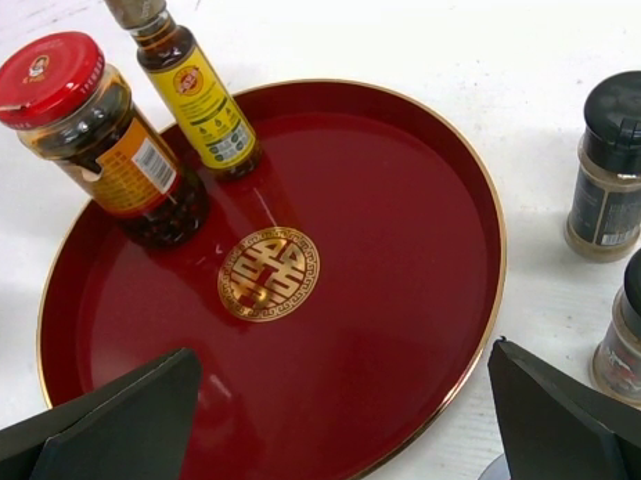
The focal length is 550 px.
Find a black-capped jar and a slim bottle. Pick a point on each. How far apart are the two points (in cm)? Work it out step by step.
Black-capped jar: at (637, 109), depth: about 22.9 cm
Slim bottle: at (212, 122), depth: about 35.4 cm
Gap across the image: about 21.7 cm
Depth gap = 35.4 - 22.9 = 12.5 cm
Straight-line distance = sqrt(gap across the image^2 + depth gap^2) = sqrt(21.7^2 + 12.5^2) = 25.0 cm
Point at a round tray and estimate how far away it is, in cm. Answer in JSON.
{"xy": [366, 233], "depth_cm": 35.2}
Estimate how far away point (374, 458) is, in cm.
27.2
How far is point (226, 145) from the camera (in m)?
0.372
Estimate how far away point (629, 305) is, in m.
0.200
